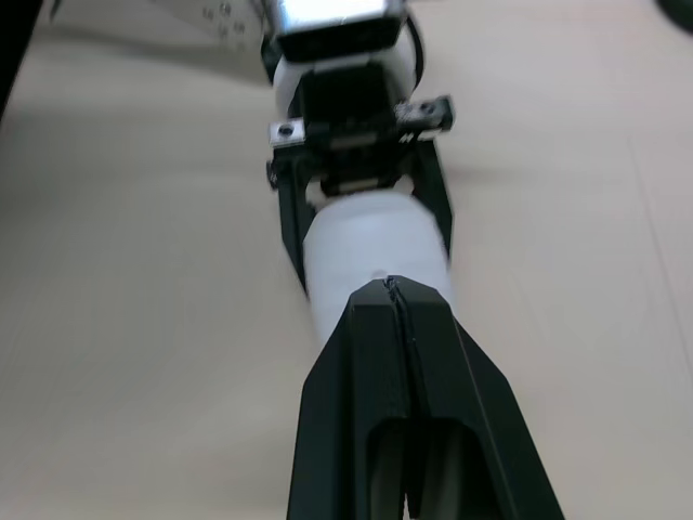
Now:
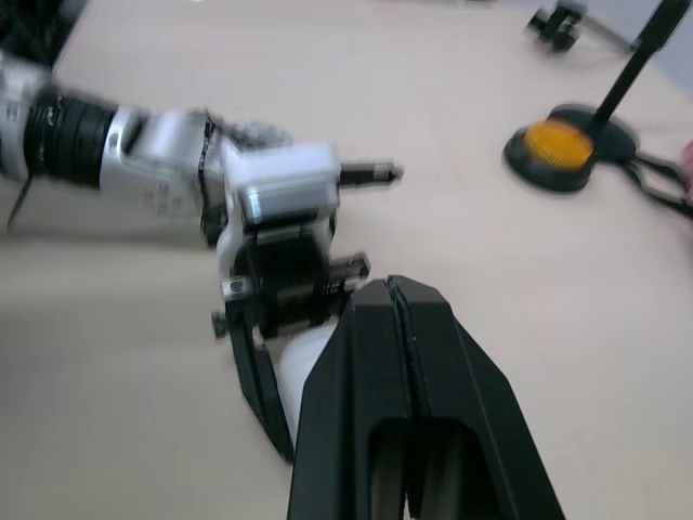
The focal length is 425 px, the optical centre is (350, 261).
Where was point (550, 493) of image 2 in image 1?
on the gripper
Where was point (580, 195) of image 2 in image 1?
out of view
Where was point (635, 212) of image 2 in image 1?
out of view
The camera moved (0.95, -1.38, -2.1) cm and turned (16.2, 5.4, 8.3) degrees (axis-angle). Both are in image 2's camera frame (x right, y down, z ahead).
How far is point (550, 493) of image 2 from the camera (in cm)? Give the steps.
In image 1: it moves with the camera, so can't triangulate
Estimated depth ≈ 5.5 cm
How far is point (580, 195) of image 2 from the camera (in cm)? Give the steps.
In image 1: out of view, so can't triangulate
Estimated depth ≈ 40.2 cm
